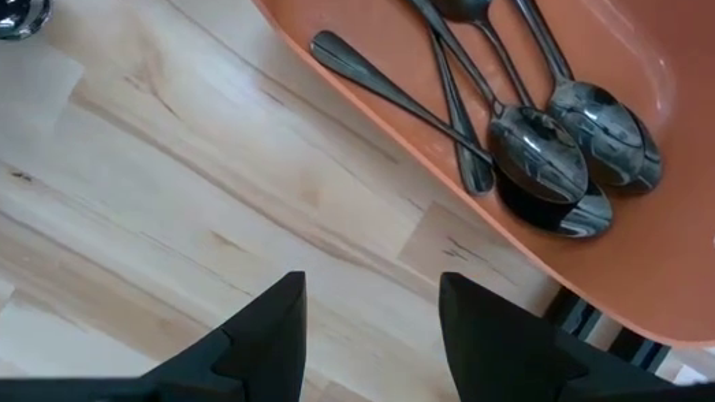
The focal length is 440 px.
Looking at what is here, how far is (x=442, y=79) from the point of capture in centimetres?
27.5

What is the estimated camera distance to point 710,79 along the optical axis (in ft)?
0.89

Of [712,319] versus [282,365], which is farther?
[712,319]

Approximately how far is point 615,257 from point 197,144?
0.25 metres

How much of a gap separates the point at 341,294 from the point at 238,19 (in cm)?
17.5

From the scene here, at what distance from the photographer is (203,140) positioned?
0.846ft

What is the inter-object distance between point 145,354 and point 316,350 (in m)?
0.10

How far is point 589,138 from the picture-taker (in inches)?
10.36

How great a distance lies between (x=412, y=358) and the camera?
0.28 meters

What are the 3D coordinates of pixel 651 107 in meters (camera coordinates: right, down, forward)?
(0.186, -0.059, 0.292)

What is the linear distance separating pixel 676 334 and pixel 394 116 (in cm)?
17.5

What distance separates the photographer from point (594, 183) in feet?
0.89

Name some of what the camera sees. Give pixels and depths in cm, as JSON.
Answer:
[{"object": "orange bin", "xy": [655, 255], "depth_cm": 24.0}]

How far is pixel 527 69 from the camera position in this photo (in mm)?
282

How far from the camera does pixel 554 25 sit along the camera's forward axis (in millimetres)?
282

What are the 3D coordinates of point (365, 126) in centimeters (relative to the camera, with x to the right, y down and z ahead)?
(0.5, -4.5, 27.2)

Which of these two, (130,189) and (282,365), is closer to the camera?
(282,365)

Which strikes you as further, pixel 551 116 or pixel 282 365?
pixel 551 116
